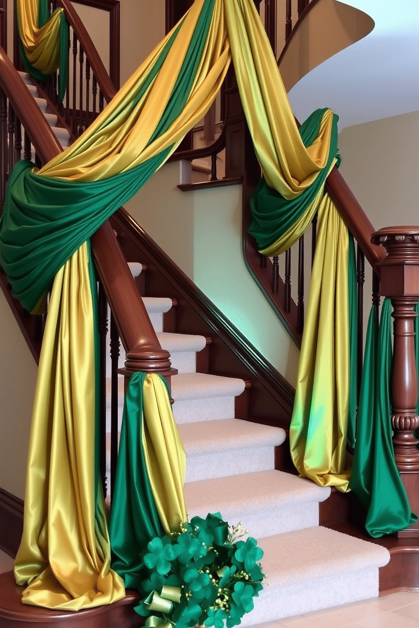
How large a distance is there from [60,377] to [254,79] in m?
1.61

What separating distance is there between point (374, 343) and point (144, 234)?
6.34 feet

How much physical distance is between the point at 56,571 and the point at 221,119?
198 inches

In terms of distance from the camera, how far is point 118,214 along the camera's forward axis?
507cm

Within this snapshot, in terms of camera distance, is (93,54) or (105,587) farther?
(93,54)

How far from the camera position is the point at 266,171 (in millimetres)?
3630

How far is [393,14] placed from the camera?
3683 millimetres

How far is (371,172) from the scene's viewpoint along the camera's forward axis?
5577 millimetres

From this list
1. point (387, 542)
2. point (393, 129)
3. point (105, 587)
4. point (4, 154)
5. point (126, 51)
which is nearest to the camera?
point (105, 587)

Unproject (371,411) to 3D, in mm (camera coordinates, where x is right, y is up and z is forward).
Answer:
(685, -414, 3350)

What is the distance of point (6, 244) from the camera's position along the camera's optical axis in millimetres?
3270

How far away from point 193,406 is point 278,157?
1.26 m

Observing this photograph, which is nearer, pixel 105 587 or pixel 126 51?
pixel 105 587

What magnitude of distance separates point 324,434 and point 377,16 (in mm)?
1942

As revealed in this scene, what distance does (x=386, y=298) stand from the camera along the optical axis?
11.0 ft

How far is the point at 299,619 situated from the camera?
2916mm

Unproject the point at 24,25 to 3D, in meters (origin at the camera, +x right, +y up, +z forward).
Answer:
(-1.37, 2.14, 5.97)

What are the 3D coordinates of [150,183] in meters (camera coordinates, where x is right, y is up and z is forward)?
(-0.36, 0.80, 4.91)

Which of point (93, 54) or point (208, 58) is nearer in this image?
point (208, 58)

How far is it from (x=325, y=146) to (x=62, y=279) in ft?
4.80

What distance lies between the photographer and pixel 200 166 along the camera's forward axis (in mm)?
5134

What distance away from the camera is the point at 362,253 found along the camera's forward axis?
11.9 ft

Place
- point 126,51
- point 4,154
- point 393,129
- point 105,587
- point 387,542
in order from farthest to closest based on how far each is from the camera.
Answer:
point 126,51
point 393,129
point 4,154
point 387,542
point 105,587
